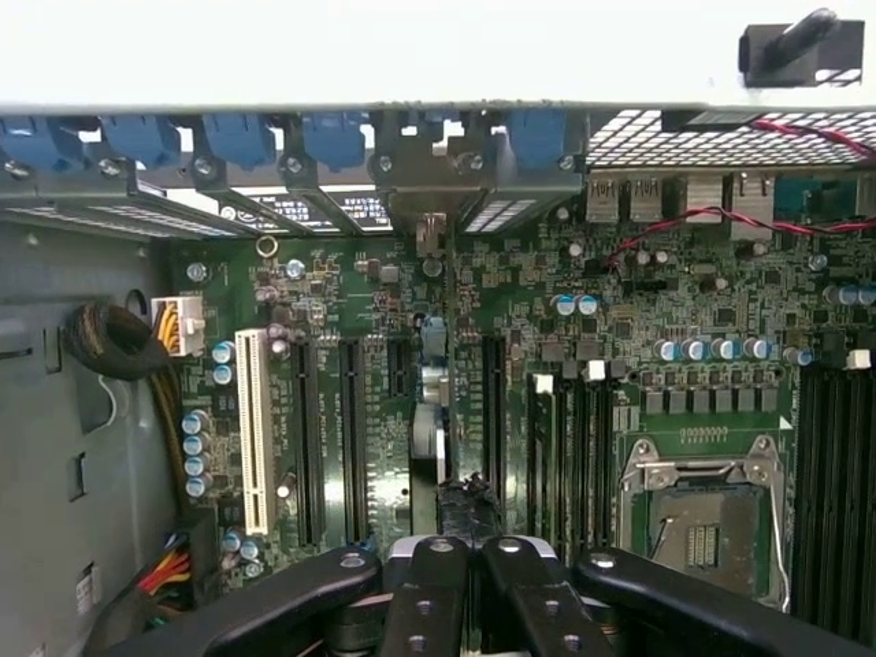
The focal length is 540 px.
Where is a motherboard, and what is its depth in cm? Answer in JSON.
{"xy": [622, 396], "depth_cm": 23.9}
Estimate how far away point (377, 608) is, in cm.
9.3
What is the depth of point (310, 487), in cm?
23.6
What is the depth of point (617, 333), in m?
0.236
